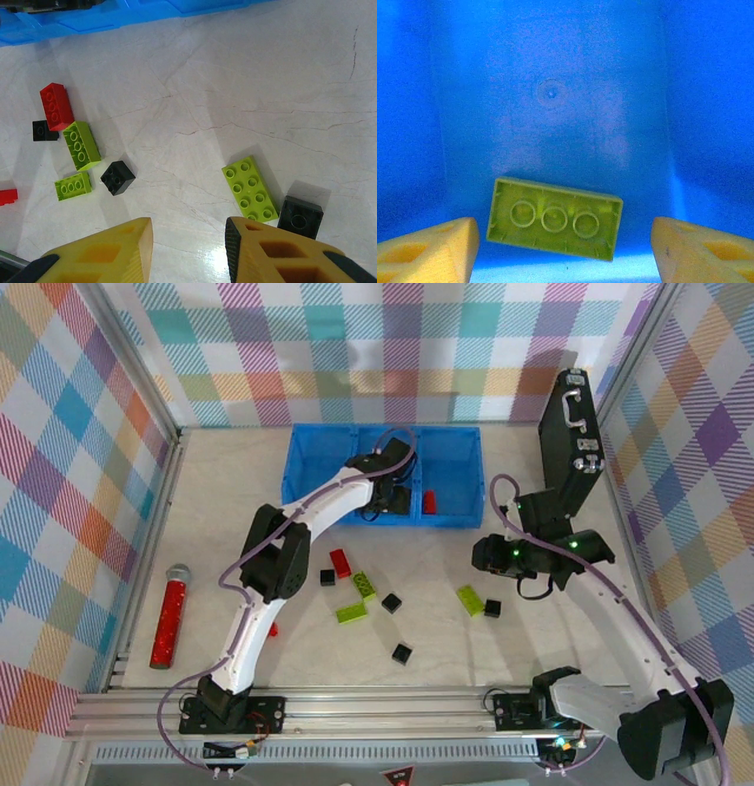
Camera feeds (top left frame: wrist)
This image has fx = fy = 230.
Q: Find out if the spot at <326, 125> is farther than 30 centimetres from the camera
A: no
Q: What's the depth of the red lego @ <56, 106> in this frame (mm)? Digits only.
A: 339
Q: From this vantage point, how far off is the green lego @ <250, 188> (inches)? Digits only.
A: 8.8
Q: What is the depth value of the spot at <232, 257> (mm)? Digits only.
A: 83
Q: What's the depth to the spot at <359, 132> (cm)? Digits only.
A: 20.2
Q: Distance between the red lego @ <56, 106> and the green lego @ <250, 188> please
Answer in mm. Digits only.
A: 295
